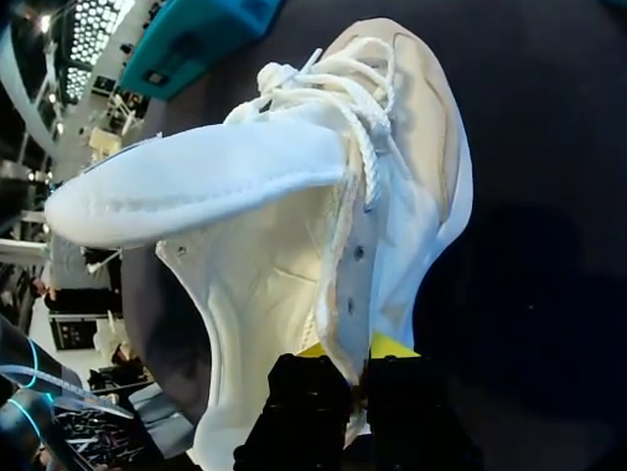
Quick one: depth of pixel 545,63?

About 3.8 inches.

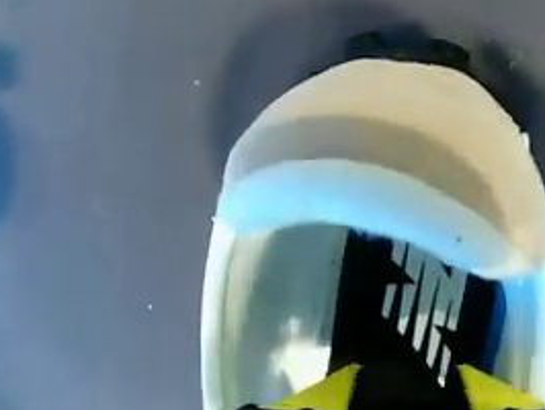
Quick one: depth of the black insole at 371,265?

About 5.1 inches.

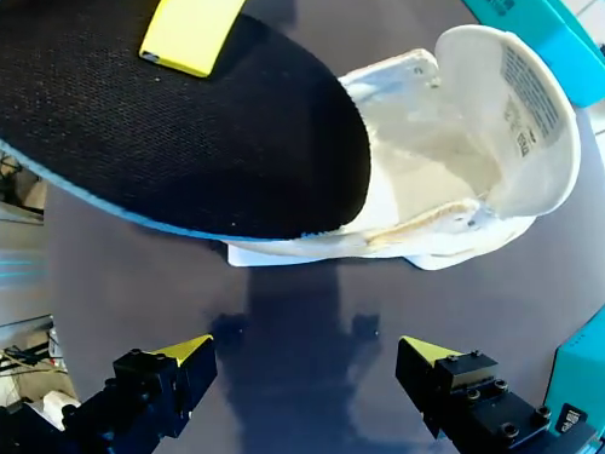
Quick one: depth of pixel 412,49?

About 8.7 inches.

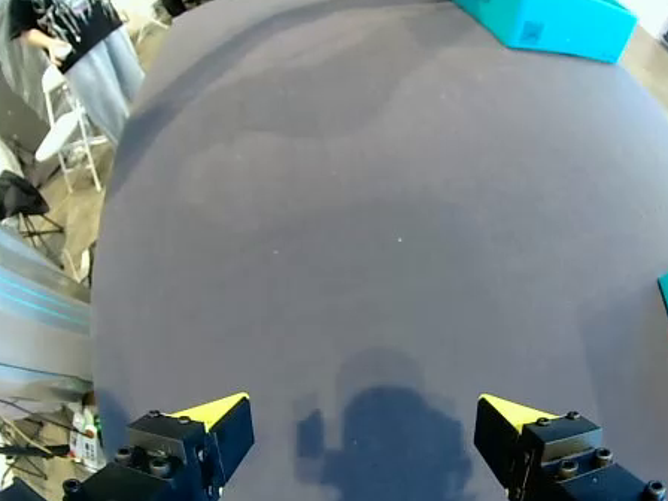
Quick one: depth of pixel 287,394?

About 9.0 inches.

